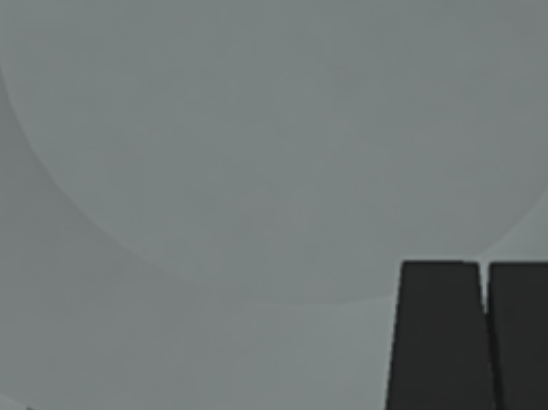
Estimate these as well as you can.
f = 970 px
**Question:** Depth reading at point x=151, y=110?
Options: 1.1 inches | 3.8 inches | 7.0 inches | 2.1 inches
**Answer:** 7.0 inches

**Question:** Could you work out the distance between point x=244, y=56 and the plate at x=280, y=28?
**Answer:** 0.3 inches

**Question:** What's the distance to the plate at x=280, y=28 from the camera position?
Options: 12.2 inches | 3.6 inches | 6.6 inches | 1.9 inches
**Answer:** 6.6 inches

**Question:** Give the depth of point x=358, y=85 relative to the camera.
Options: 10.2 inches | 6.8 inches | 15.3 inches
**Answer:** 6.8 inches

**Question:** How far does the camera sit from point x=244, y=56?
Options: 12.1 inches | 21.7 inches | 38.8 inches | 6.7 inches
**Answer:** 6.7 inches

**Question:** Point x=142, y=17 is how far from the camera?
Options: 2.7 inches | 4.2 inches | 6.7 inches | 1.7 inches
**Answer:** 6.7 inches

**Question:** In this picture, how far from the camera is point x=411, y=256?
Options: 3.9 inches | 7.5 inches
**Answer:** 7.5 inches

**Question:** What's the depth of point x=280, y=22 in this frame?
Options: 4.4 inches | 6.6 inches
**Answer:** 6.6 inches

